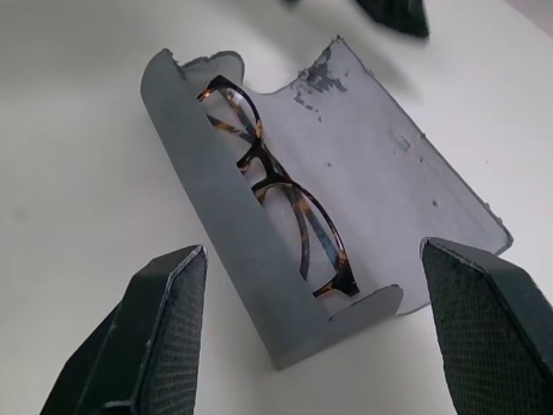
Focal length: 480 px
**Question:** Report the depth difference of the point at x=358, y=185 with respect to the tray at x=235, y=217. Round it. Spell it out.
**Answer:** six centimetres

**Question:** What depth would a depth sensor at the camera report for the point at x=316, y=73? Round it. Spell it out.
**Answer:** twenty-eight centimetres

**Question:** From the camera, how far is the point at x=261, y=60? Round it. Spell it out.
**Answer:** twenty-nine centimetres

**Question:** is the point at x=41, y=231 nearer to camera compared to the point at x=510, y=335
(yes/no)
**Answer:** no

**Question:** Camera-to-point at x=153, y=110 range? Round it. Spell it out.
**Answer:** twenty-two centimetres

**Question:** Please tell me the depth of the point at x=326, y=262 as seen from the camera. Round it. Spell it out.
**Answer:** nineteen centimetres

